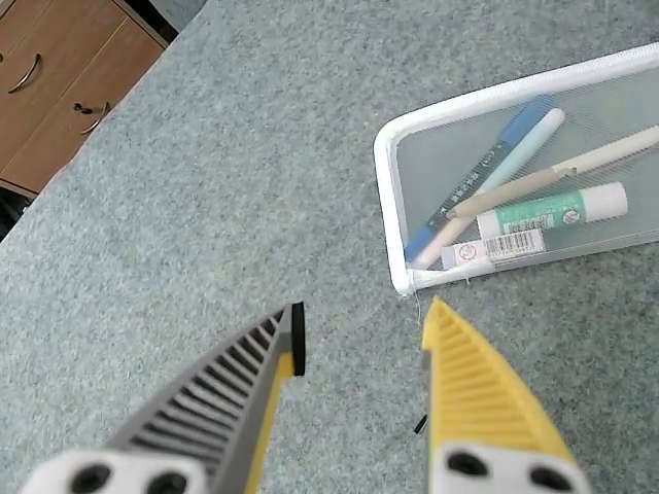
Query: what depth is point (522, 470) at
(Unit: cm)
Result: 7.1
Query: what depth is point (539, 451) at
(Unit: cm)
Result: 7.8
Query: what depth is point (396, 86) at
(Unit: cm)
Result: 36.5
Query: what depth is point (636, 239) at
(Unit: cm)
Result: 27.1
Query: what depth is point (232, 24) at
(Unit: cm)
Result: 45.6
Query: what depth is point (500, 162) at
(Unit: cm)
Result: 31.5
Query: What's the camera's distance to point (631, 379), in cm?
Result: 25.4
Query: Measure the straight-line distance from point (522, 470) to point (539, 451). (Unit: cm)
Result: 0.9
